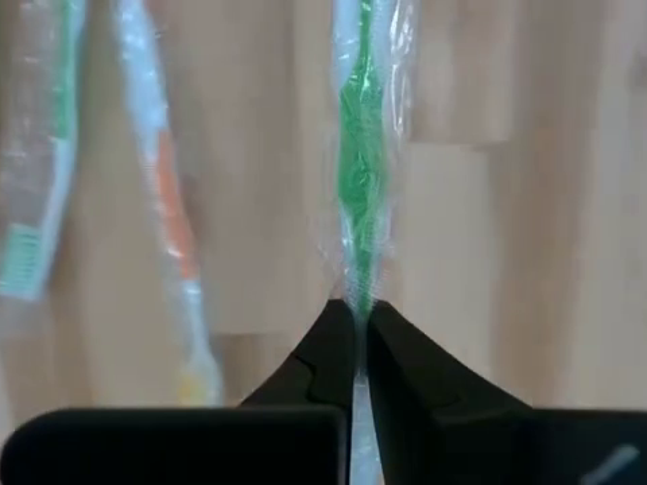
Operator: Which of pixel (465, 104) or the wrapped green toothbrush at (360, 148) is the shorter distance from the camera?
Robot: the wrapped green toothbrush at (360, 148)
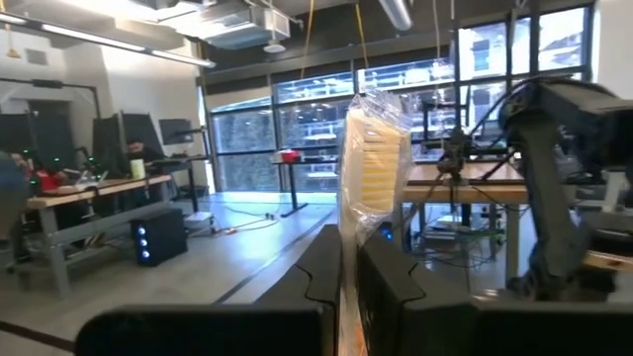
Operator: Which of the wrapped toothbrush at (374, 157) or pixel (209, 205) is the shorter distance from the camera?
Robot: the wrapped toothbrush at (374, 157)
